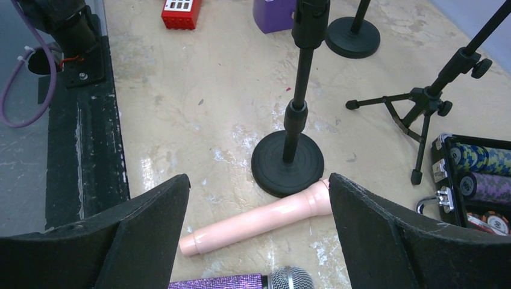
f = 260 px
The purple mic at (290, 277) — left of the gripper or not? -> No
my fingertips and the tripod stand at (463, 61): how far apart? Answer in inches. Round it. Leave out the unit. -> 11
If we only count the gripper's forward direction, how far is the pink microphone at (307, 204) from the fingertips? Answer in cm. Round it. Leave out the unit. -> 10
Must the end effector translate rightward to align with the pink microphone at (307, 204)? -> Yes
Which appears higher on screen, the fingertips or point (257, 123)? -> Point (257, 123)
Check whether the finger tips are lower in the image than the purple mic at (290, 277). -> No
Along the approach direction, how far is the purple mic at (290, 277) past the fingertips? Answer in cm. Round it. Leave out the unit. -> 1
